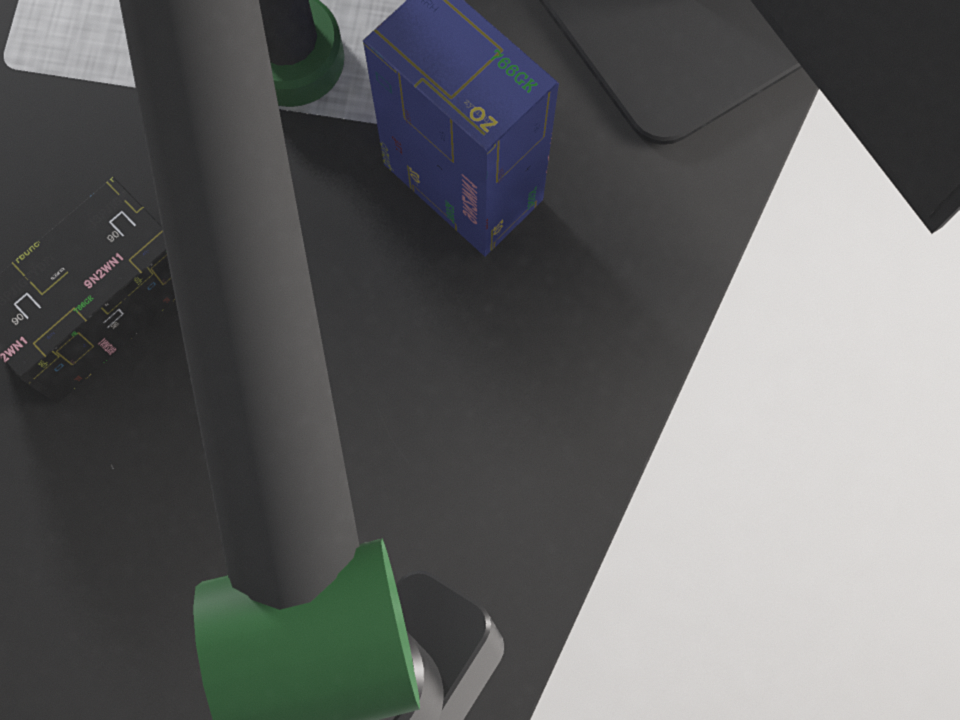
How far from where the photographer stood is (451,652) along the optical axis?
1.757 feet

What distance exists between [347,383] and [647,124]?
275 mm

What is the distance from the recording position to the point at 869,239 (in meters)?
1.826

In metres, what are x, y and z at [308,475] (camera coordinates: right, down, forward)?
(-0.054, 0.036, 0.398)

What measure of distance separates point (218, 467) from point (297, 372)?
1.55 inches

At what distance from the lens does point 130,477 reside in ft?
2.709

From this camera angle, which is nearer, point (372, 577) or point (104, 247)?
point (372, 577)

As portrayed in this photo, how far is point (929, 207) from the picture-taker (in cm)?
75.5

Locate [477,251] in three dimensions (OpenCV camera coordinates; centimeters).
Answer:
(-0.2, -7.4, 86.6)

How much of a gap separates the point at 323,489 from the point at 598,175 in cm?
52.5

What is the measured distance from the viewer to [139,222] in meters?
0.794

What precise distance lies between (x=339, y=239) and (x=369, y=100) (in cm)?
10.6

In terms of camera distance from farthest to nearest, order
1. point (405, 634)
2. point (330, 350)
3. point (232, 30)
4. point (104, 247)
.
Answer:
point (330, 350) > point (104, 247) > point (405, 634) > point (232, 30)

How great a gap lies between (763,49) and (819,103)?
3.425 feet

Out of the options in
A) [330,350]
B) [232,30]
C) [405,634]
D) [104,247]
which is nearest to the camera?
[232,30]

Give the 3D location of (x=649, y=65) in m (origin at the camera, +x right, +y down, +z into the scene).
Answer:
(0.119, -0.207, 0.891)

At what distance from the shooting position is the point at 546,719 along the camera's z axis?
1656 mm

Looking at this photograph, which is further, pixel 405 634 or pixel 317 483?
pixel 405 634

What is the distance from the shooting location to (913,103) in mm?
709

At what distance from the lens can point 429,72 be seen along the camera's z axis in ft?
2.319

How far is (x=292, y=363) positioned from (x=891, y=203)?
1.602 meters

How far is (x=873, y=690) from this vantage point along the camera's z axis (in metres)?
1.667
